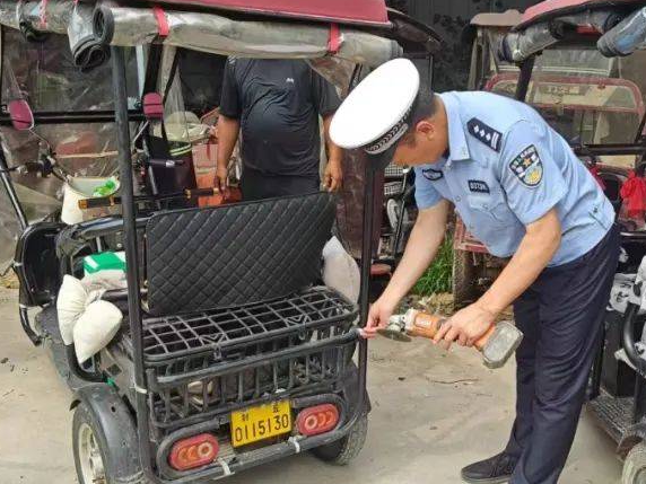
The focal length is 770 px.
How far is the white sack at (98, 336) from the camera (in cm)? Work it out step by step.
Opposite edges: (119, 307), (78, 362)
Real size ≈ 26.4 cm
Size in pixels = √((119 - 78)² + (362 - 307)²) = 69 px
Distance from the camera = focal length · real size / size in pixels = 770 · 26.4 / 69 = 294.6 cm
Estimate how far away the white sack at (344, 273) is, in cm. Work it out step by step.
Opposite edges: (332, 236), (356, 303)
Real size ≈ 31.7 cm
Size in pixels = √((356 - 332)² + (303 - 236)²) = 71 px
Distance from the camera = focal length · real size / size in pixels = 770 · 31.7 / 71 = 343.8 cm
